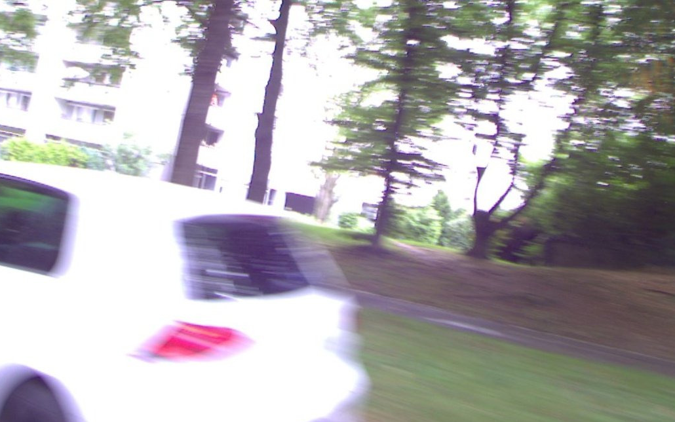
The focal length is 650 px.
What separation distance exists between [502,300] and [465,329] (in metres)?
3.07

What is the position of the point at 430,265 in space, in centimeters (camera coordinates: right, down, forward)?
(212, 119, 1522)

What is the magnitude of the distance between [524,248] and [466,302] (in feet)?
35.2

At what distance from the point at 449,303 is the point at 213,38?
21.7 feet

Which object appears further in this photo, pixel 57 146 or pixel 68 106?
pixel 68 106

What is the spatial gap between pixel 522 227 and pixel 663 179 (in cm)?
437

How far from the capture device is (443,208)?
5285 cm

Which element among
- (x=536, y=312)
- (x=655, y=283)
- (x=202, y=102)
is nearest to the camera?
(x=202, y=102)

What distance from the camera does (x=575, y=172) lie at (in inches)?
680

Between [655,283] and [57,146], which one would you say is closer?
[655,283]

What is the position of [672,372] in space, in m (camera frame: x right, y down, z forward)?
(4.28, 1.99, 8.67)

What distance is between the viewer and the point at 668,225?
1822cm

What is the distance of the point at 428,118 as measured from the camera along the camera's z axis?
19.9 meters

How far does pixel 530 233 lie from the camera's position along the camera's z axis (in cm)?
2171

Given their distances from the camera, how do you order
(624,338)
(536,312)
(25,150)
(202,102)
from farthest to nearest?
(25,150)
(536,312)
(624,338)
(202,102)

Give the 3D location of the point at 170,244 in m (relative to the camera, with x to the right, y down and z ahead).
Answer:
(-0.67, 0.13, 2.53)

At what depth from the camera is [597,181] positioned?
56.9ft

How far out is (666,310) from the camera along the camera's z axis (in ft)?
40.2

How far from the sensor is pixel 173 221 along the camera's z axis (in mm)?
2649

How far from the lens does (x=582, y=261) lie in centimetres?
1700

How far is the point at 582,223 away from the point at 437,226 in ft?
100

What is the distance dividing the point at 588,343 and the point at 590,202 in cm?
954
